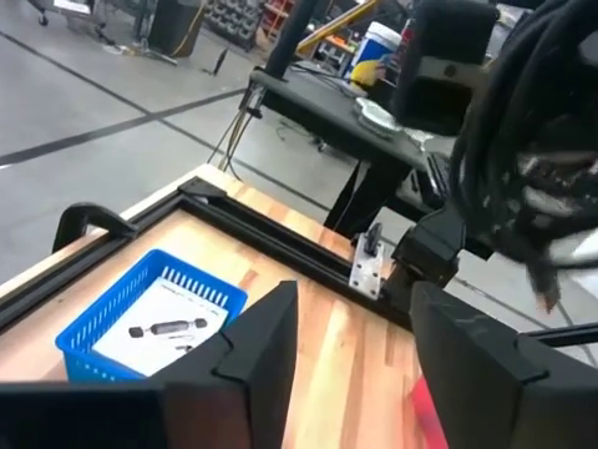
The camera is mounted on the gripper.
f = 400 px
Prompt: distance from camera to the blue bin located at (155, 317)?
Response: Roughly 40 cm from the viewpoint.

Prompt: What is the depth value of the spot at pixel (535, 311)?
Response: About 302 cm from the camera.

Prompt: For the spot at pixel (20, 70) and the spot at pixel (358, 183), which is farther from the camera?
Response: The spot at pixel (20, 70) is further away.

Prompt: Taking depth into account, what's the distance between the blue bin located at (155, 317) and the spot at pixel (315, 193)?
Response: Around 279 cm, point to point.

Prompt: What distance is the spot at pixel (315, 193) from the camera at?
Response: Maybe 316 cm.

